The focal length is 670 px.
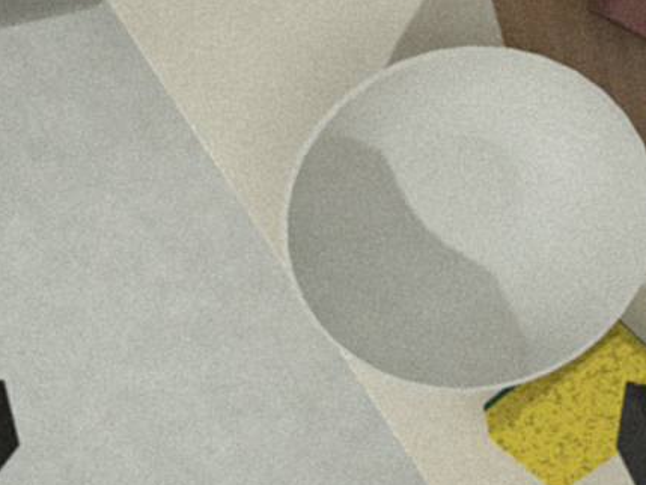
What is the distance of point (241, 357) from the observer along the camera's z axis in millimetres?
1297

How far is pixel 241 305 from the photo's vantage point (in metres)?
1.25

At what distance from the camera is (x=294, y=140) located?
36.4 cm

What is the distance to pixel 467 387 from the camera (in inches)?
13.85

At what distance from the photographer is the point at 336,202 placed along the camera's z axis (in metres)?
0.35

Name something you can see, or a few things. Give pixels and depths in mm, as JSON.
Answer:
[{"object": "bowl", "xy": [469, 219], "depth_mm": 369}, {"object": "sponge", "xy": [574, 408], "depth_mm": 382}]

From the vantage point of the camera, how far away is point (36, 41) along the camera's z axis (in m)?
1.08

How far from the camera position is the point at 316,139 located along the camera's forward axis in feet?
1.00

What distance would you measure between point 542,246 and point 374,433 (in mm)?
1054

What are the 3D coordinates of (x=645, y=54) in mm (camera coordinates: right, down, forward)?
(165, -96, 328)

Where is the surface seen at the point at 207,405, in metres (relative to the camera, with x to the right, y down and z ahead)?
(-0.229, 0.325, 1.351)

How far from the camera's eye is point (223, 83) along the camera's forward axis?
35.5 cm

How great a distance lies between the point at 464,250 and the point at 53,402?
3.988ft
